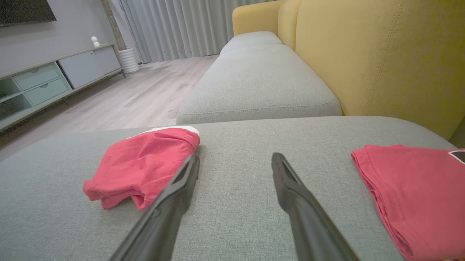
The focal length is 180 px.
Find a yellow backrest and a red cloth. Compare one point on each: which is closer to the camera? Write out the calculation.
Yellow backrest: at (381, 46), depth ~ 41.4 cm
Red cloth: at (142, 160), depth ~ 25.9 cm
Compare the depths: 25.9 < 41.4
Answer: red cloth
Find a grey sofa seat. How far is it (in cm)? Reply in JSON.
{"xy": [57, 226], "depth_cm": 24.0}
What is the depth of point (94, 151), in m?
0.390
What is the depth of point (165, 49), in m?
3.362
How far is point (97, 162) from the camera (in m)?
0.349
